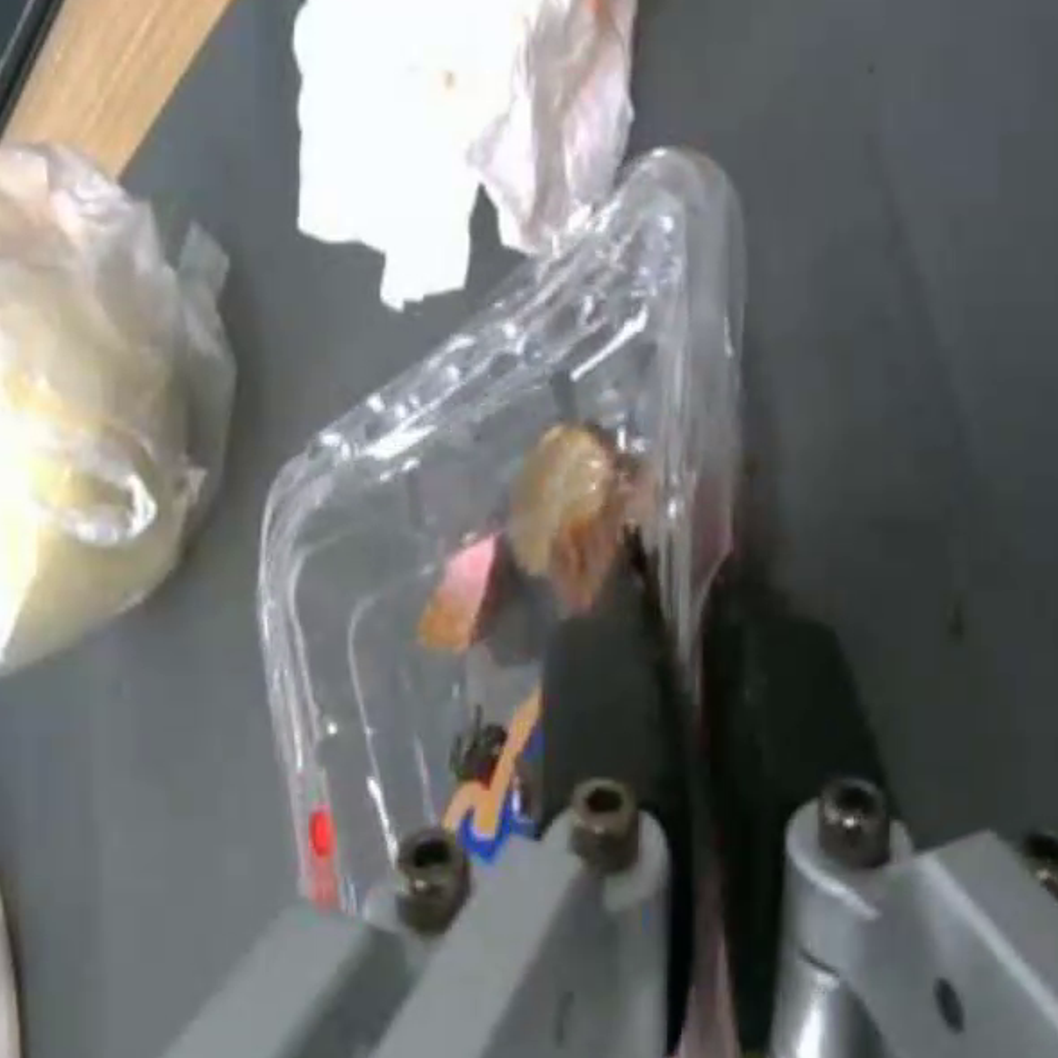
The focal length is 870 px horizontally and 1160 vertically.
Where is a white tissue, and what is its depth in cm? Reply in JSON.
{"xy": [461, 78], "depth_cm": 14.4}
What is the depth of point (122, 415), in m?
0.196
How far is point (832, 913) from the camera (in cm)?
8.6
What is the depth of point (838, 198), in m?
0.137
